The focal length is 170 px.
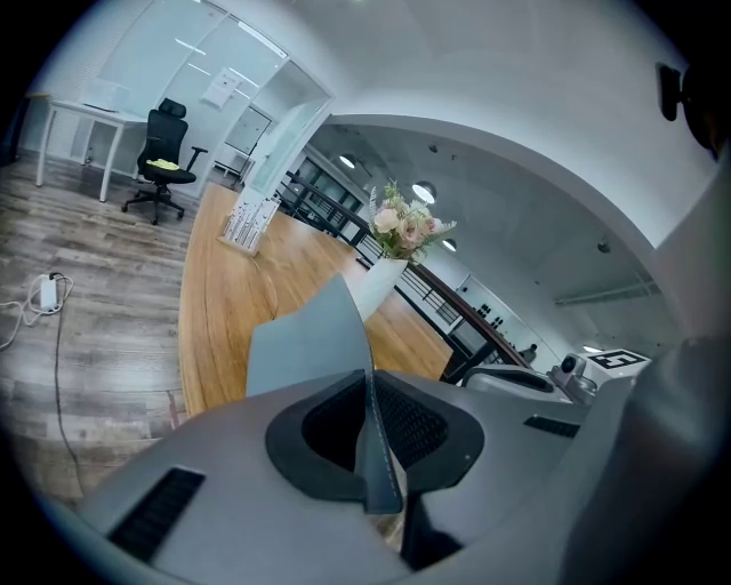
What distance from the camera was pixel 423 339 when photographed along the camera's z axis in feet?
2.263

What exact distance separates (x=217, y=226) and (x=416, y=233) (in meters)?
0.474

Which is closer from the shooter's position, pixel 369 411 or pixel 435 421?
pixel 435 421

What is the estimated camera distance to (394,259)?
352 mm

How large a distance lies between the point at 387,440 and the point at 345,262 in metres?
0.807

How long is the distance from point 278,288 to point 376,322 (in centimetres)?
31.0

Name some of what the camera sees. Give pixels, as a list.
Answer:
- cover (305, 342)

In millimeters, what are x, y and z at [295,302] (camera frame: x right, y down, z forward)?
(-150, 26, 351)

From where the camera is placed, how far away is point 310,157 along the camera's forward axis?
14.917 feet

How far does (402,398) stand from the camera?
80 mm

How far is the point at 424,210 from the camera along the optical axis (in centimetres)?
30.7

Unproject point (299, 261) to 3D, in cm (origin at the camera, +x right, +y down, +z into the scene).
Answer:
(-20.7, -9.0, 51.5)

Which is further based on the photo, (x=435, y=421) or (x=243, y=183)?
(x=243, y=183)

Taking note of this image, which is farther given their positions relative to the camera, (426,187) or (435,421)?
(426,187)

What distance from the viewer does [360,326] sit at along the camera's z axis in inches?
5.47

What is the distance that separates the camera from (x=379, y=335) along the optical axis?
48.1 cm

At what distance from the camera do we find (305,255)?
582 mm

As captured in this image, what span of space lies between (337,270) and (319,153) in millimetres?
5873
